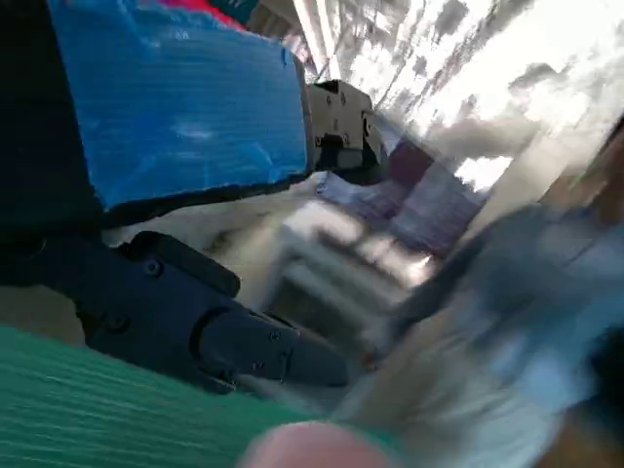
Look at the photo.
the point at 32,448 camera depth: 0.3 m
lens-to-point at 383,45 distance: 4.0 m
est. distance the point at 448,123 to the point at 477,136: 0.3 m
farthest of the point at 462,145 and the point at 571,17: The point at 462,145
